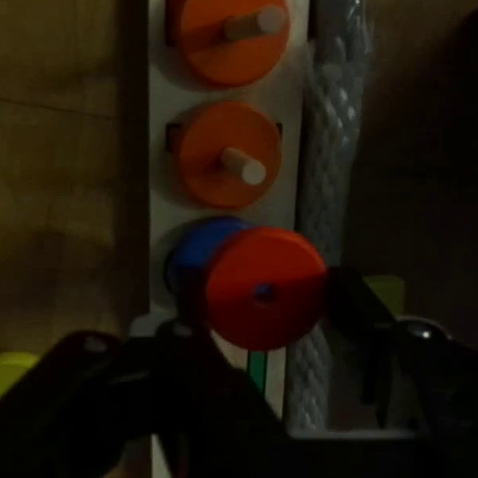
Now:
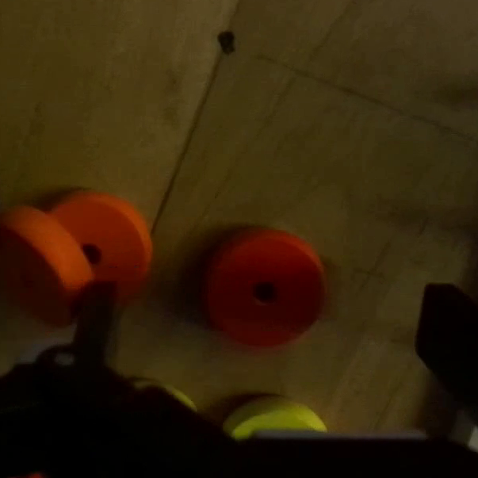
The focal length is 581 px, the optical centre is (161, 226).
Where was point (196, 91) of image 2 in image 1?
out of view
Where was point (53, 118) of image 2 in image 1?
out of view
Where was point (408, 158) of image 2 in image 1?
[40, 137]
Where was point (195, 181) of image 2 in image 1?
out of view
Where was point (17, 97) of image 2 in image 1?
out of view
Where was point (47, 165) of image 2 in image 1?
out of view
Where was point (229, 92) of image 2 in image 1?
out of view
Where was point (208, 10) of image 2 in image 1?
out of view
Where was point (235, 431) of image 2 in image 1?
out of view
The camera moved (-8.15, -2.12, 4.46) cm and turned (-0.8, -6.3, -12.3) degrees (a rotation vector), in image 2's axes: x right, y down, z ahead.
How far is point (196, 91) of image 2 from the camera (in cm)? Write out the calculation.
Match in image 1: out of view, so can't triangulate
Depth by eye ≈ 16.3 cm
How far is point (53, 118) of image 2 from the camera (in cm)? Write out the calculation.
Match in image 1: out of view, so can't triangulate
Depth by eye ≈ 16.9 cm
